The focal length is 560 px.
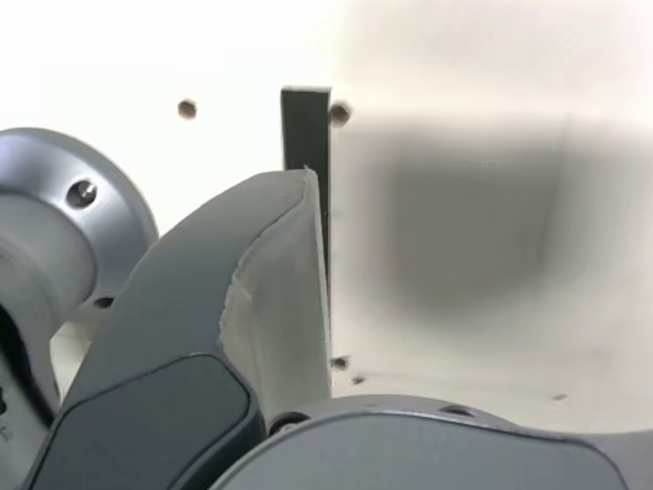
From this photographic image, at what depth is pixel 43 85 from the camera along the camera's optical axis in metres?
0.236

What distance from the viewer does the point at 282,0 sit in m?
0.204

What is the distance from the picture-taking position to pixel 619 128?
0.212 meters

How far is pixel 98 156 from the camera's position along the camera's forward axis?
0.812 feet

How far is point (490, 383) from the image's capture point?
11.36 inches

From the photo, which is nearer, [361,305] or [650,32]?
[650,32]

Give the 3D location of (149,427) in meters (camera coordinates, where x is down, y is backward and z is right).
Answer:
(0.022, -0.067, -0.021)

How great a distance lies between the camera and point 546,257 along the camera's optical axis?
0.805ft

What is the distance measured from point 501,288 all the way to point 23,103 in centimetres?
23.1

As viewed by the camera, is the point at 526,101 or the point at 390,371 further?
the point at 390,371

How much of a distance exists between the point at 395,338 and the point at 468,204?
8.2cm

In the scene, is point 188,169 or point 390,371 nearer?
point 188,169

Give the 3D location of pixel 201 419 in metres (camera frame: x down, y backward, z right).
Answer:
(0.021, -0.067, -0.015)

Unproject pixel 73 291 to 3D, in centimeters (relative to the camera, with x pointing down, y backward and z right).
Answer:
(2.0, -24.3, -11.1)

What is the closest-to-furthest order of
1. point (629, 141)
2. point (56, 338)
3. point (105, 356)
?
1. point (105, 356)
2. point (629, 141)
3. point (56, 338)

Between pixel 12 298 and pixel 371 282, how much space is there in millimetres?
151

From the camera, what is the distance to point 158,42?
0.719ft

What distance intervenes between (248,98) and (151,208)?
7.6cm

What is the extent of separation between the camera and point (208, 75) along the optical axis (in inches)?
8.80

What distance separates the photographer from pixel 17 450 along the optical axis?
20.5cm

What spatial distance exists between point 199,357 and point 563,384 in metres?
0.254

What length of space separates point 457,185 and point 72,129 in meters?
0.171

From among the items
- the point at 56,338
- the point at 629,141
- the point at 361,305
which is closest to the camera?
the point at 629,141
